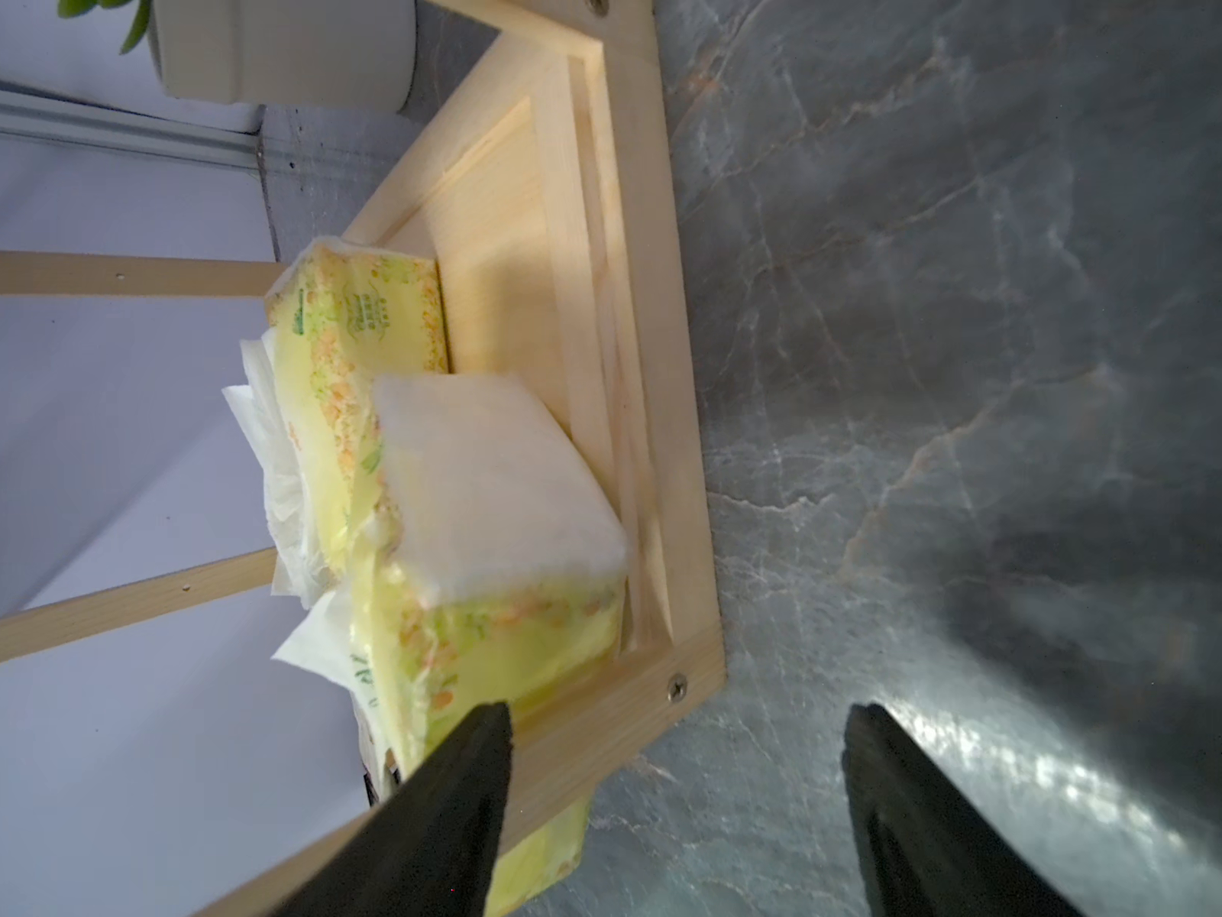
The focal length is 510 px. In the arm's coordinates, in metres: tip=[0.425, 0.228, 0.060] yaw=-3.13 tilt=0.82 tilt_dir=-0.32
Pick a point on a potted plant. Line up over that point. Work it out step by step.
Potted plant: at (273, 52)
Where the gripper would land: (811, 634)
Gap right in the image: about -0.195 m
Gap up in the image: about 0.158 m
Image right, in the arm's axes = (cos(yaw), sin(yaw)) = (cos(-3.13), sin(-3.13)) = (-1.000, -0.012)
Image up, in the arm's axes = (-sin(yaw), cos(yaw)) = (0.012, -1.000)
Move = gap right * image right + gap up * image up = -0.195 * (-1.000, -0.012) + 0.158 * (0.012, -1.000) = (0.197, -0.156) m
Goal = tip + move = (0.425, 0.228) + (0.197, -0.156) = (0.622, 0.072) m
Length of the move = sqrt(0.197^2 + (-0.156)^2) = 0.251 m
Lined up already (within 0.02 m)? 0.251 >= 0.02, so no
